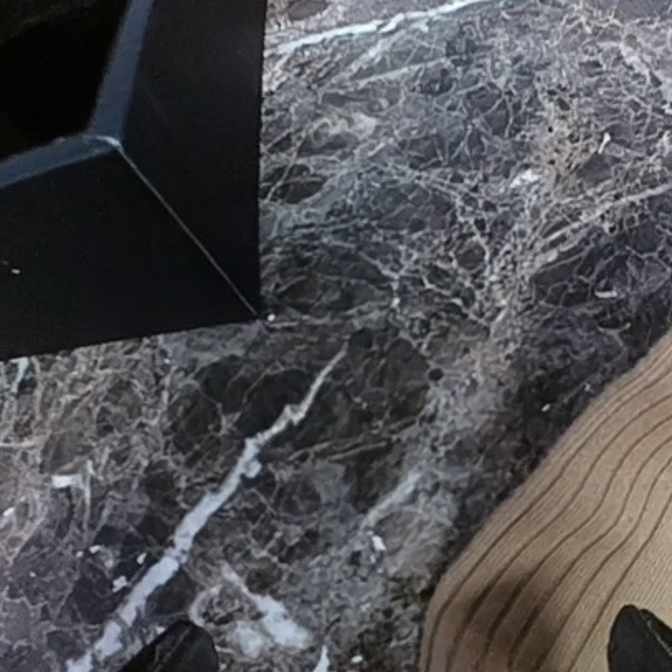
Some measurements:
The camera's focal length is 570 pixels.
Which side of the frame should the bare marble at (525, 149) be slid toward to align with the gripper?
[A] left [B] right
A
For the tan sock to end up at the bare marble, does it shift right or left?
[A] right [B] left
B
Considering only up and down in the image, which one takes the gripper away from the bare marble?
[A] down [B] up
A
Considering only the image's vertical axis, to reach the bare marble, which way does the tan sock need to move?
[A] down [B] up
B
